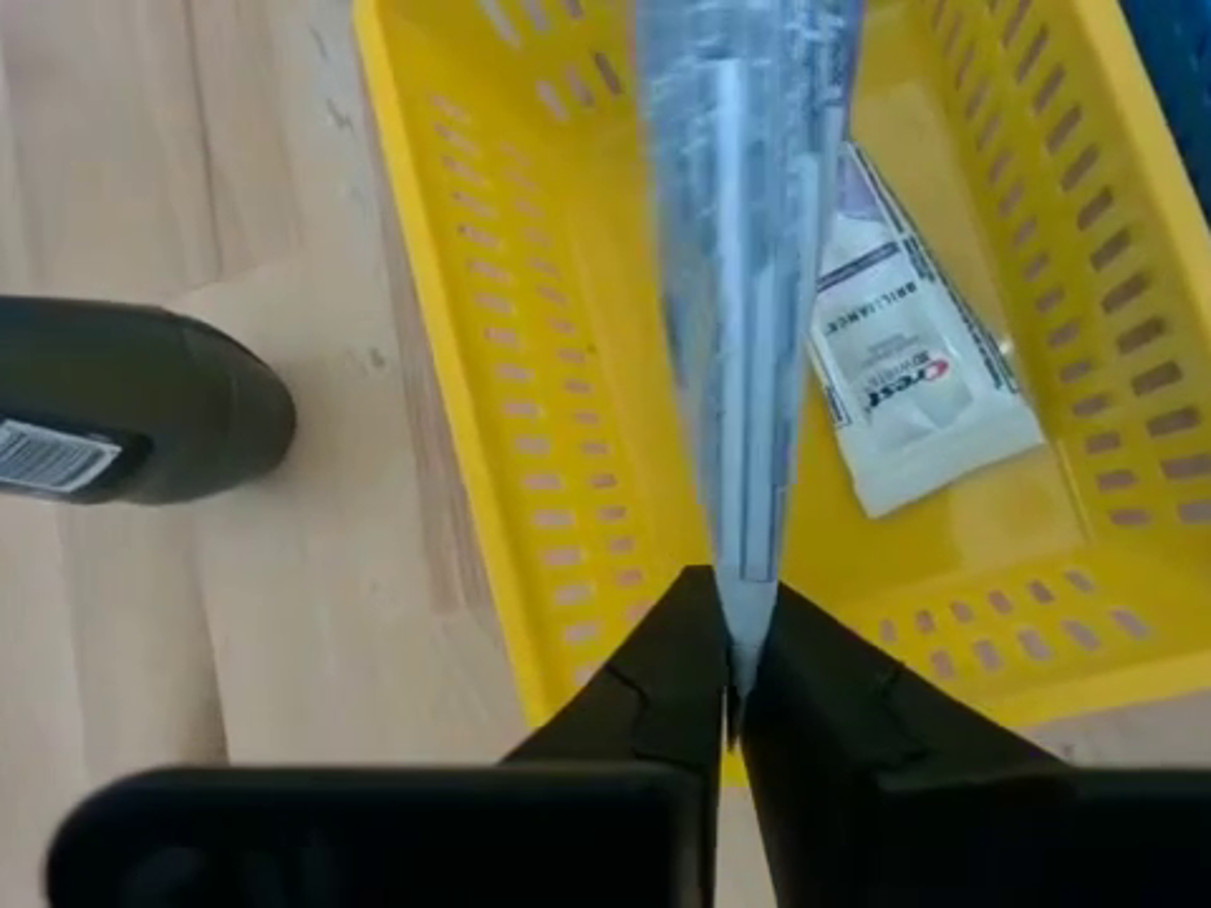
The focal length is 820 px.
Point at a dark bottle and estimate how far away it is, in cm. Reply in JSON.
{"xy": [49, 399], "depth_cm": 14.4}
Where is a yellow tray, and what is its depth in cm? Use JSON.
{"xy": [1116, 576], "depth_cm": 13.8}
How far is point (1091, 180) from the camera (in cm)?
12.5
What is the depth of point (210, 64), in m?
0.227
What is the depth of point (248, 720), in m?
0.209
